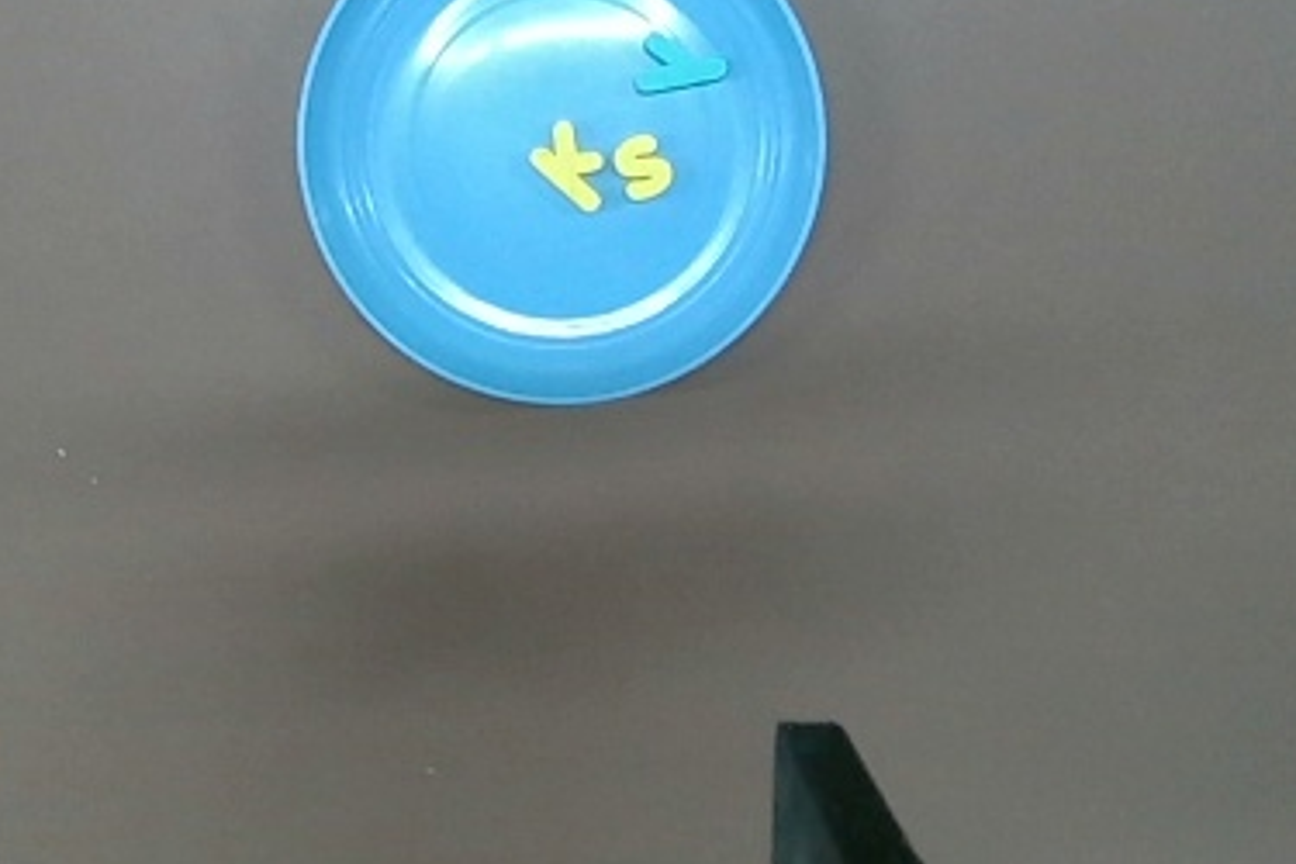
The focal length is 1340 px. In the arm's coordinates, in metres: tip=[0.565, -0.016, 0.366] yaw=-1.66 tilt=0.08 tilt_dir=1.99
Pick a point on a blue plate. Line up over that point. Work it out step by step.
Blue plate: pixel (561, 136)
Where the gripper would land: (510, 286)
Gap right in the image ≈ 0.021 m
Gap up in the image ≈ 0.058 m
Image right, in the arm's axes = (cos(yaw), sin(yaw)) = (cos(-1.66), sin(-1.66)) = (-0.089, -0.996)
Image up, in the arm's axes = (-sin(yaw), cos(yaw)) = (0.996, -0.089)
Move = gap right × image right + gap up × image up = 0.021 × (-0.089, -0.996) + 0.058 × (0.996, -0.089) = (0.056, -0.026) m
New position = tip + move = (0.565, -0.016) + (0.056, -0.026) = (0.621, -0.042) m
Length of the move = √(0.056² + (-0.026)²) = 0.062 m
Lined up to begin with (within 0.02 m)? 0.062 ≥ 0.02, so no
